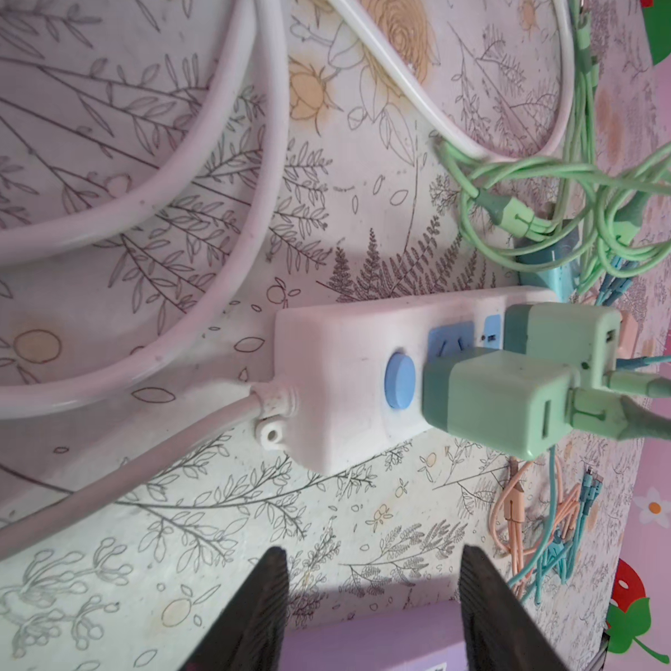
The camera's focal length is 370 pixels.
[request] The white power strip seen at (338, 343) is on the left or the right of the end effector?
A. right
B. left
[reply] B
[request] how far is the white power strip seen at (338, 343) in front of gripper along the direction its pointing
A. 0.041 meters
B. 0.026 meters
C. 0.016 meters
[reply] A
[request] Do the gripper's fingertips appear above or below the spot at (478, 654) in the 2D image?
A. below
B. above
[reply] B
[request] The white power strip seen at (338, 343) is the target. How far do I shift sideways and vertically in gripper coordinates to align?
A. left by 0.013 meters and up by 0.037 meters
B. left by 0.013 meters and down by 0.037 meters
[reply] A
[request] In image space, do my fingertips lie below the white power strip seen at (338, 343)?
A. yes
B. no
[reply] A
